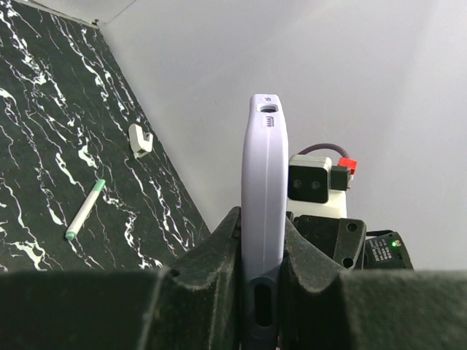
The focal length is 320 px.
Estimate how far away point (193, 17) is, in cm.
70.7
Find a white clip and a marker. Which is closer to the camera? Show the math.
White clip: at (141, 140), depth ≈ 63.1 cm
Marker: at (85, 209), depth ≈ 45.8 cm
Depths: 45.8 < 63.1
Closer: marker
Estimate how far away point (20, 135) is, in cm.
42.1
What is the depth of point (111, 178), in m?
0.541
